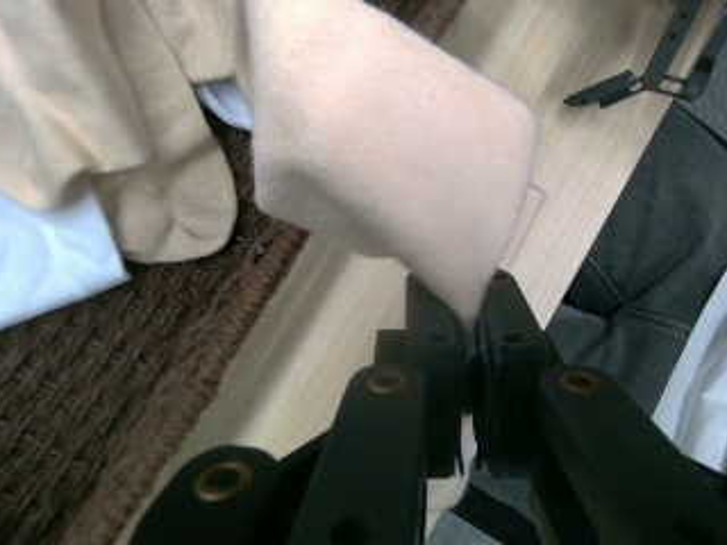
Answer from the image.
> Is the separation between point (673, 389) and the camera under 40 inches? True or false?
true
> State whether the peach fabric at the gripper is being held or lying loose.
It is being held between the gripper's jaws.
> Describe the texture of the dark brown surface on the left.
woven, like wicker
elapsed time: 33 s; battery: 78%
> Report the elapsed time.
33 s
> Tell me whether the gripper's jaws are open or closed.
closed on the fabric
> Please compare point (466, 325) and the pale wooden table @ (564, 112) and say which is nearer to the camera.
point (466, 325)
